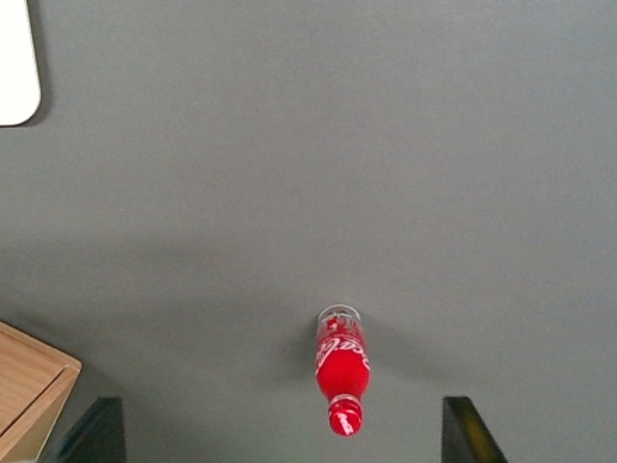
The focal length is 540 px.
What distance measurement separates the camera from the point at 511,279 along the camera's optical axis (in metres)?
0.611

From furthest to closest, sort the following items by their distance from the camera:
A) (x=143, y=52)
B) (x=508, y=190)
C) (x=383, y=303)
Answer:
(x=383, y=303)
(x=508, y=190)
(x=143, y=52)

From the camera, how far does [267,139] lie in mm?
568

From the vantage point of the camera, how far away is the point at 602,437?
66.9cm

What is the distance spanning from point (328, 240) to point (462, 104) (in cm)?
20.1

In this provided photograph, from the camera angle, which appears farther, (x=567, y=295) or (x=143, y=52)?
(x=567, y=295)

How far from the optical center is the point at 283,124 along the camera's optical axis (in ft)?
1.848

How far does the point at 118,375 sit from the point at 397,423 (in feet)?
1.122

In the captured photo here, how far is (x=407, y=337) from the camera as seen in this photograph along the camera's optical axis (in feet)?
2.073

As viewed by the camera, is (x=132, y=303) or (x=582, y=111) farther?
(x=132, y=303)

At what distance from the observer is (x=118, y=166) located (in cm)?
57.6

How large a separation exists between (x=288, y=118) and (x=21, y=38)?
28.0 centimetres

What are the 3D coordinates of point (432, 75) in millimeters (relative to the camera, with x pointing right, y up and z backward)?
(127, 160, -548)

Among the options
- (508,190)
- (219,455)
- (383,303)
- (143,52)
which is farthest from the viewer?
(219,455)

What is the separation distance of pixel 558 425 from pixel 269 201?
45.1cm

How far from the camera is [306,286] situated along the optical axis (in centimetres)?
61.4

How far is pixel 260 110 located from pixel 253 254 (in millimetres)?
158

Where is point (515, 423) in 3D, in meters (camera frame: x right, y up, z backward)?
(0.254, -0.235, -0.664)

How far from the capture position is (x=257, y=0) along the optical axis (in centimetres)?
53.0

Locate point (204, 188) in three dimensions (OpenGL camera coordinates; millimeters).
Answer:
(-112, 46, -582)

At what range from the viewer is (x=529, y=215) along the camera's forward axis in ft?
1.935

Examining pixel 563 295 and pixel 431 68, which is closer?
pixel 431 68

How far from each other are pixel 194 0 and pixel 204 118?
0.116 meters
